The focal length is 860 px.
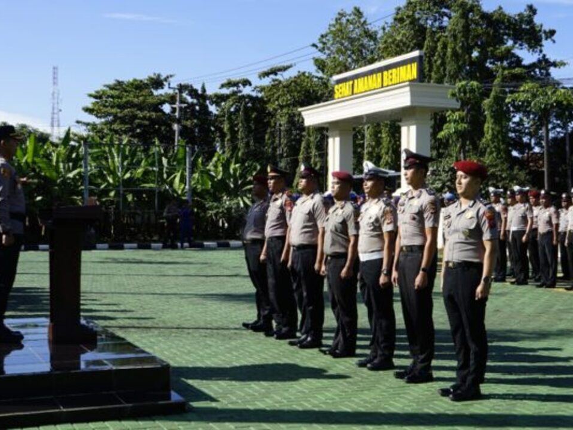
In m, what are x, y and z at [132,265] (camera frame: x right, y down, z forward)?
(-3.67, 1.21, 20.30)

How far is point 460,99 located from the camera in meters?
41.4

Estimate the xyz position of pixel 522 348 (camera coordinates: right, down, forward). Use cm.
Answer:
(238, 135, 868)

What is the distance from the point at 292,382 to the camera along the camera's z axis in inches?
269

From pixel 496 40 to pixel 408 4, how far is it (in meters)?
5.54

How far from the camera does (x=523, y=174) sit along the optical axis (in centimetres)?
3932

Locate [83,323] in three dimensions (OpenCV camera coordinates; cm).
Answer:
(-185, 99, 780)

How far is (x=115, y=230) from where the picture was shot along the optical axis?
1178 inches

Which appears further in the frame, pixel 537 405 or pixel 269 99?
pixel 269 99

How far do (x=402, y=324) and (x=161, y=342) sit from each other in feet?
10.1

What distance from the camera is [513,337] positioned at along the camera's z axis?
9476mm

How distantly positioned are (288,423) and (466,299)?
169 centimetres

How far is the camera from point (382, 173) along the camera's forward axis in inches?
298

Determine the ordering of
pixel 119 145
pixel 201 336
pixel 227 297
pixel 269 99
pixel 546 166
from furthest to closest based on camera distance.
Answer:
pixel 269 99
pixel 546 166
pixel 119 145
pixel 227 297
pixel 201 336

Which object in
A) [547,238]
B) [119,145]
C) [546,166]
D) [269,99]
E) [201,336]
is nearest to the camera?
[201,336]

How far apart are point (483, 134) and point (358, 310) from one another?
112 ft

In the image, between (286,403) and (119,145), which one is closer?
(286,403)

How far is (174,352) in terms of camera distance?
819 centimetres

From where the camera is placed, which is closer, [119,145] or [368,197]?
[368,197]

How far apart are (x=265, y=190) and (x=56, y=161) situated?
21.0 meters

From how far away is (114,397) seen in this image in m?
5.86

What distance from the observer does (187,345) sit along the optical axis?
857cm

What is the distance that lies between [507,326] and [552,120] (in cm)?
4382
